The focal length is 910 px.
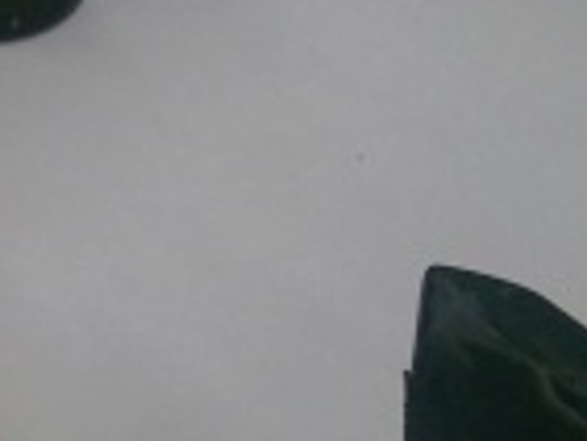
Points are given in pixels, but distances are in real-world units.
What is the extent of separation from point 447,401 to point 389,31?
10.20 inches

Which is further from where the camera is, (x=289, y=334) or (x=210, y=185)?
(x=210, y=185)

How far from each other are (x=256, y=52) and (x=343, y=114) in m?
0.037

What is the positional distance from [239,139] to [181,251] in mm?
52

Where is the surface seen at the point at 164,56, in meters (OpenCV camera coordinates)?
(-0.042, -0.053, 0.294)

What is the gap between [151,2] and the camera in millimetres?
312

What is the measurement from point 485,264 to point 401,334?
4.0cm

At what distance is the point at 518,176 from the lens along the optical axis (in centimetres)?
30.2

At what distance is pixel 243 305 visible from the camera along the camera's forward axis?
0.767ft

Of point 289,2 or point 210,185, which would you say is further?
point 289,2

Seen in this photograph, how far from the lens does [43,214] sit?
23.4 cm

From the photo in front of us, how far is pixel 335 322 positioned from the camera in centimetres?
23.9

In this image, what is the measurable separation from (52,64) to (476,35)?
0.521 feet

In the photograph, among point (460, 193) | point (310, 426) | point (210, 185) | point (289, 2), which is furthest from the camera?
point (289, 2)

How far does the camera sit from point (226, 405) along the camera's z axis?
8.35 inches

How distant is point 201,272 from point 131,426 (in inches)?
2.02

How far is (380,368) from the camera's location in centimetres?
23.3

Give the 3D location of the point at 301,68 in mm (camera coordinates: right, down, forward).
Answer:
(1, -50, 310)

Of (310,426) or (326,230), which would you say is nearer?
(310,426)

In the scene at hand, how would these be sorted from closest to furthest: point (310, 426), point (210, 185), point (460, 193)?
point (310, 426) → point (210, 185) → point (460, 193)

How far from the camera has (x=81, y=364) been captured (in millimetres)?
207

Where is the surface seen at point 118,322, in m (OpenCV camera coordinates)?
(-0.043, 0.025, 0.218)

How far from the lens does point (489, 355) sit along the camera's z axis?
0.088 m
